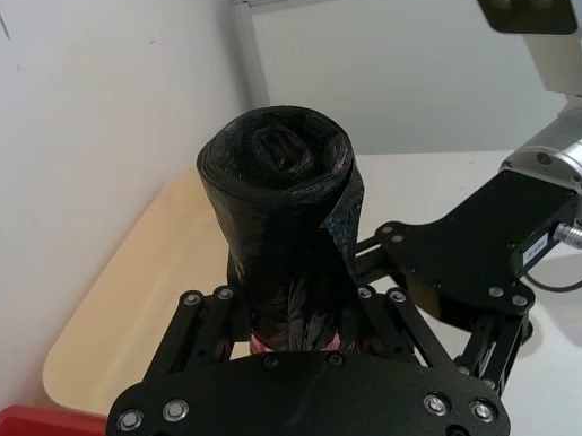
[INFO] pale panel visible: Y
